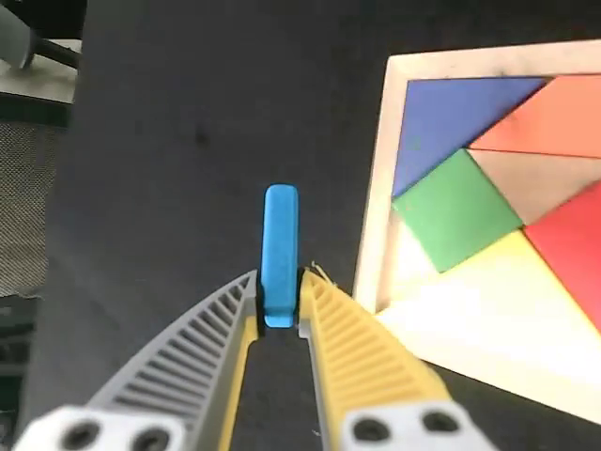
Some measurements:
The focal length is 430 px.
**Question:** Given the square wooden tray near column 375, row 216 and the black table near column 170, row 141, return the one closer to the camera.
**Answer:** square wooden tray

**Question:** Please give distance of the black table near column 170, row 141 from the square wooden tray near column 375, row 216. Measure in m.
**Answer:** 0.162

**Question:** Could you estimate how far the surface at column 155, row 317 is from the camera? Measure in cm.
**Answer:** 31.0

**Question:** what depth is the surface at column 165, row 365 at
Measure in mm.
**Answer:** 88

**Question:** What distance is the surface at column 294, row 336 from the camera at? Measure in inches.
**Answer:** 9.0

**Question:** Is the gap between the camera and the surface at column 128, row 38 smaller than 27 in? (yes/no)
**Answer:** Yes

